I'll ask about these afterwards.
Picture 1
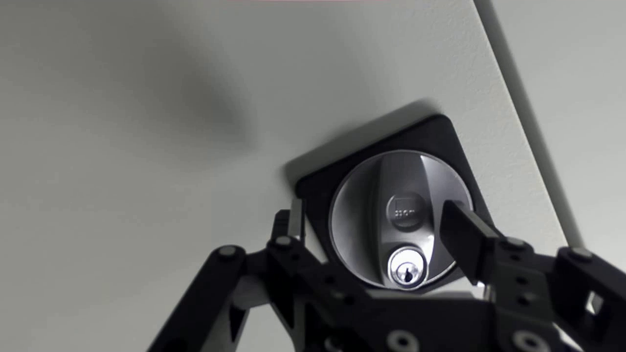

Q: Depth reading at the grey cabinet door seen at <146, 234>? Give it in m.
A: 0.180 m
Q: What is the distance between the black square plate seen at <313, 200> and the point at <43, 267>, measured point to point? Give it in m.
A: 0.152 m
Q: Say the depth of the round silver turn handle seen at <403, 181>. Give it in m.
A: 0.165 m
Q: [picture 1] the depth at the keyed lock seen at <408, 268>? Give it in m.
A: 0.167 m
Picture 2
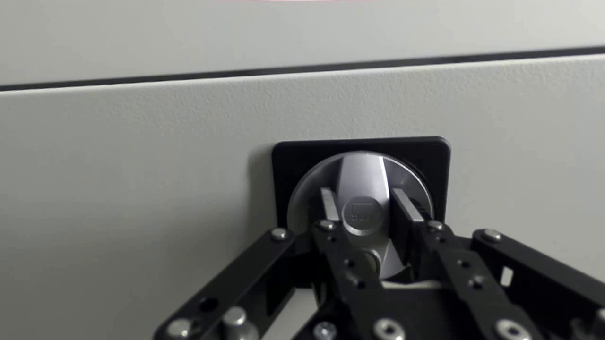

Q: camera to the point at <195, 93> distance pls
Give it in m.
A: 0.225 m
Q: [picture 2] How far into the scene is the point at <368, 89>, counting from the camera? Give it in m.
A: 0.213 m
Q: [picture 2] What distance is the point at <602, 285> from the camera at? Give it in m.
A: 0.091 m
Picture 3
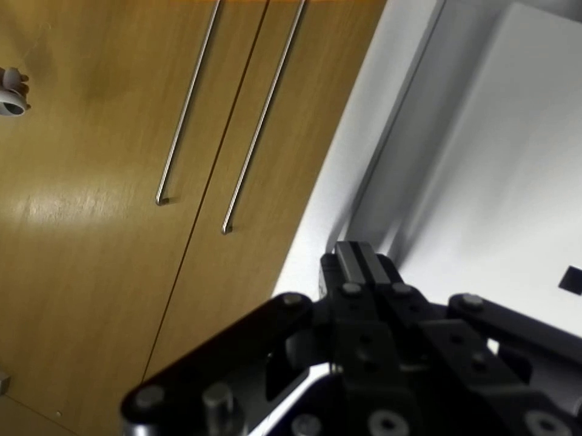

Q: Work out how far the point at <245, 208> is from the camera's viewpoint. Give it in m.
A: 1.130 m
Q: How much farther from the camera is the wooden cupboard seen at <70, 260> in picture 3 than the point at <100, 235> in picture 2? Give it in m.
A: 1.012 m
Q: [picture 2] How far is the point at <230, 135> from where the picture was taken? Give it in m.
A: 0.228 m
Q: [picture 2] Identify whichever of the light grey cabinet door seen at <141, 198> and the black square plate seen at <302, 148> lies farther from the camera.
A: The light grey cabinet door
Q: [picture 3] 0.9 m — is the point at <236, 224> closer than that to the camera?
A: No
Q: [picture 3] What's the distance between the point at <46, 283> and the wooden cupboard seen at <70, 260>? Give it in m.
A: 0.128 m
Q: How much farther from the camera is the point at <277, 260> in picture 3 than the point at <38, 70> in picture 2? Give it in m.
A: 0.904 m
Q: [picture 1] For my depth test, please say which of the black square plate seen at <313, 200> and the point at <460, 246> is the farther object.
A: The black square plate seen at <313, 200>
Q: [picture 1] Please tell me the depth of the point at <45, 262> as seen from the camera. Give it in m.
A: 0.182 m
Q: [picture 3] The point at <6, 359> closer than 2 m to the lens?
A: Yes
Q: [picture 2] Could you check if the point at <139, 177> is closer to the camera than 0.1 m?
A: No
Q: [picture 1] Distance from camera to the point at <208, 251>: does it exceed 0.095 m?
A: Yes
